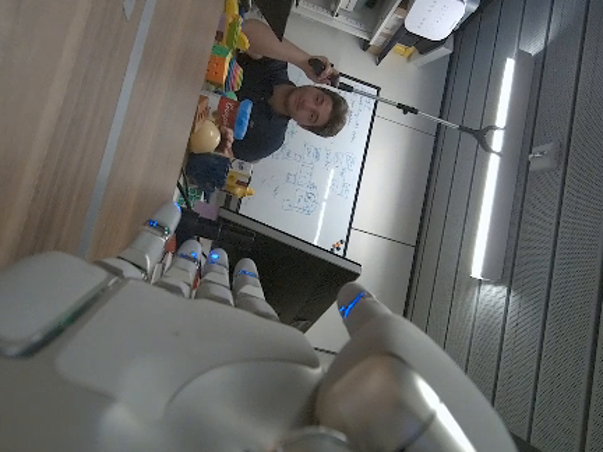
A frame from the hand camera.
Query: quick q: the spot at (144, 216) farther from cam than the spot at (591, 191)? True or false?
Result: false
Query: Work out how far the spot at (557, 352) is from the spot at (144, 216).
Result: about 1.61 meters
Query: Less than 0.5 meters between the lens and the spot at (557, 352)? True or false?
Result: false
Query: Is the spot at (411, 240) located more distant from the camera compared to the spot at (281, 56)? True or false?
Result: true
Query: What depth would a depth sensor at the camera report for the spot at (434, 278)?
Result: about 2.05 meters
